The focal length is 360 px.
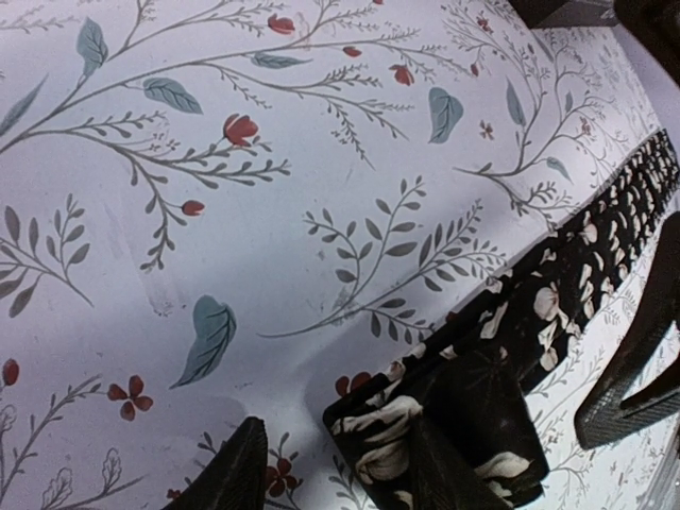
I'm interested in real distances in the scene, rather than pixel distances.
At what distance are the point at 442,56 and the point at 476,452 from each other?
16.8 cm

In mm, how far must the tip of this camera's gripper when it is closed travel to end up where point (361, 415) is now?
9

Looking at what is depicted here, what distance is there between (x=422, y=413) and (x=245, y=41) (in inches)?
5.41

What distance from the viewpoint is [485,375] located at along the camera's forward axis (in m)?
0.088

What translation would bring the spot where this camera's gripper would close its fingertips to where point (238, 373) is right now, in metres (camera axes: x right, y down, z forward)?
(-0.029, -0.016, 0.004)

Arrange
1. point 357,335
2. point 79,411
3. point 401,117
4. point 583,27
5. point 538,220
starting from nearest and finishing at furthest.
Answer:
point 79,411, point 357,335, point 401,117, point 538,220, point 583,27

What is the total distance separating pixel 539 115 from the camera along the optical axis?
0.600 feet

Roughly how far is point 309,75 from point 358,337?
9.5 centimetres

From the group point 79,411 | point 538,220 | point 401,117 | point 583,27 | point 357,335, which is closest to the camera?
point 79,411

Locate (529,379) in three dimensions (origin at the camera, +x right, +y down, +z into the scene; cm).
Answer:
(8.1, 5.4, 13.0)

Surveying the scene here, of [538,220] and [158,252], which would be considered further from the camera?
[538,220]

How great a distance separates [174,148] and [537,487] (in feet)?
0.471

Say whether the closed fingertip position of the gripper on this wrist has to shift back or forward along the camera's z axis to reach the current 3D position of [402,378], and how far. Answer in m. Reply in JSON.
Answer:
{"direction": "forward", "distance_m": 0.019}

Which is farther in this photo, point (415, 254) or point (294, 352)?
point (415, 254)

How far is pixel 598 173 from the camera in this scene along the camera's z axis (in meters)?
0.205

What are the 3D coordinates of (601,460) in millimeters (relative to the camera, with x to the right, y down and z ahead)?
(170, 135, 162)

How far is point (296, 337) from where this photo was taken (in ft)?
0.348

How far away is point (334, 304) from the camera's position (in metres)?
0.113

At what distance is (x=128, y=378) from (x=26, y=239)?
5.1 centimetres

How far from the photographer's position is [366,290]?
0.118 metres

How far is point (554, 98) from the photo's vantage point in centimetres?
19.8

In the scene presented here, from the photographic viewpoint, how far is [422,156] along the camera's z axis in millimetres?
138

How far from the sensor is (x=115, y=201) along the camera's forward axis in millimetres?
92

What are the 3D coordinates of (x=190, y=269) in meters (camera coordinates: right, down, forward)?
(-0.042, 0.006, 0.097)

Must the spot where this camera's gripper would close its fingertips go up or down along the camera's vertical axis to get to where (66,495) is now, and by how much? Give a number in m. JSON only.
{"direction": "down", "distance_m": 0.020}

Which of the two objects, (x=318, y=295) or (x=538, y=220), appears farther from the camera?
(x=538, y=220)

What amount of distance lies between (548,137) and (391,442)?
187 millimetres
